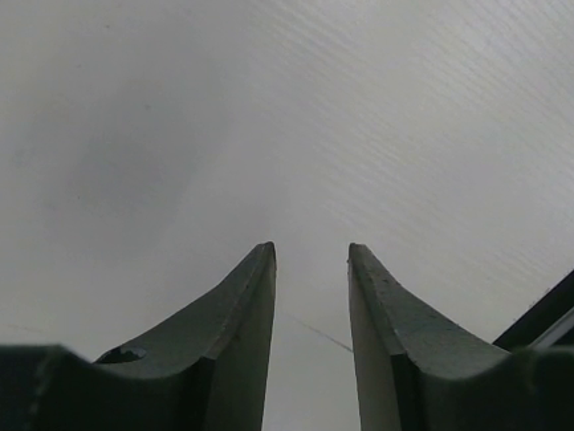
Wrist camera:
### Determine whether point [220, 253] is positioned farther from the camera than point [179, 29].
[1] No
[2] Yes
2

### Along the viewing direction, how far away is point [495, 353]?
[1] 0.075 m
[2] 0.041 m
1

### What's the z-distance of point [96, 19] from the camera?
[1] 0.121 m
[2] 0.219 m
2

